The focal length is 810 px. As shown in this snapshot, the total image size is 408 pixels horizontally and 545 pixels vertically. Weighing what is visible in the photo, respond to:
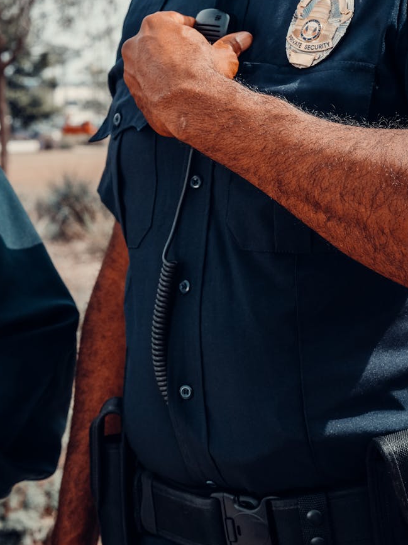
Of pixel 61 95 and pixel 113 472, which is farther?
pixel 61 95

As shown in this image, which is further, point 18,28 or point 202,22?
point 18,28

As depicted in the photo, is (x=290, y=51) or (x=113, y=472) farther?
(x=113, y=472)

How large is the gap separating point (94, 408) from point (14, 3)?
8738 millimetres

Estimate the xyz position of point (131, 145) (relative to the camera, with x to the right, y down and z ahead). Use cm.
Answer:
(-17, -29, 188)

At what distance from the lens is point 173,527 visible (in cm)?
171

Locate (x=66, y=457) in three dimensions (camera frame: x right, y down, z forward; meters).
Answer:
(-0.36, 0.48, 2.13)

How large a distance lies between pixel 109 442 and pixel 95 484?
0.10m

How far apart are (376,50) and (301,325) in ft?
1.69

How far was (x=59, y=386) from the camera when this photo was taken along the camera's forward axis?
7.05 ft

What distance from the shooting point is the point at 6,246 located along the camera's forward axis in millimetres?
2040

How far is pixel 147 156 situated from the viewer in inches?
72.2

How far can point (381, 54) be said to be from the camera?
145cm

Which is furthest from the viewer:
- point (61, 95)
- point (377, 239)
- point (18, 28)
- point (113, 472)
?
point (61, 95)

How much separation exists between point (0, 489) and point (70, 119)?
178 ft

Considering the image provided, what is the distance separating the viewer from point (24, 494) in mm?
3726

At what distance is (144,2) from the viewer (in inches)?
79.2

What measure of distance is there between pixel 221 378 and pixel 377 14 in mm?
744

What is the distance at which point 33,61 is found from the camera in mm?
42090

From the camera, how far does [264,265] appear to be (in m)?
1.56

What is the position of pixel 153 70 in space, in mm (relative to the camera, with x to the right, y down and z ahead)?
(-95, -382, 1533)

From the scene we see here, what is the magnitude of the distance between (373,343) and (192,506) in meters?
0.50

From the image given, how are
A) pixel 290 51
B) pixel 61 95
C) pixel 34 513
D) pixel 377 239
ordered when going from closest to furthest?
pixel 377 239, pixel 290 51, pixel 34 513, pixel 61 95
